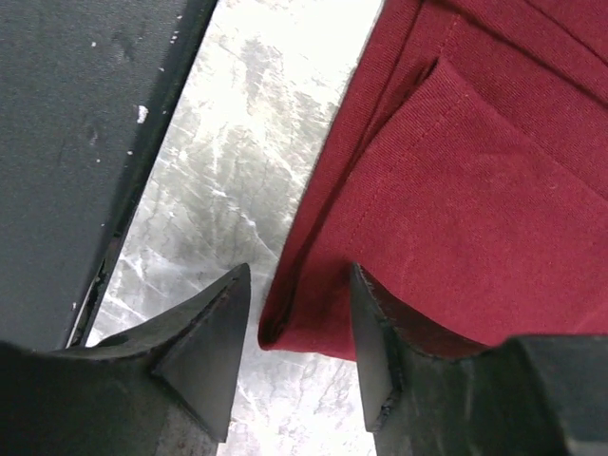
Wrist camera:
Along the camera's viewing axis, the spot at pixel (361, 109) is 131 mm out.
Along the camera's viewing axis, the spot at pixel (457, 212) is 156 mm out.
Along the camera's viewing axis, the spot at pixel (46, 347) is 146 mm out.
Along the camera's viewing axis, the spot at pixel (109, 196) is 127 mm out.
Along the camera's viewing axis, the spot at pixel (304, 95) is 127 mm out.
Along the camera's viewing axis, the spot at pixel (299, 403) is 189 mm out.
